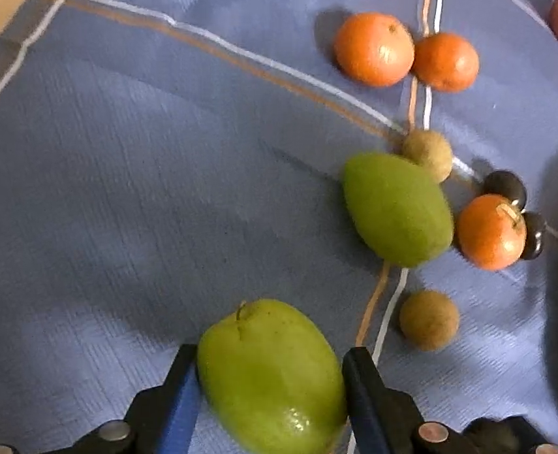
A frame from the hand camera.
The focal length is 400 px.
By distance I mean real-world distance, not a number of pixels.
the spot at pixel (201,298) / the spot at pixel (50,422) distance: 0.08 m.
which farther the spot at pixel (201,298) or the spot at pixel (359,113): The spot at pixel (359,113).
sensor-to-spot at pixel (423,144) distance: 0.17 m.
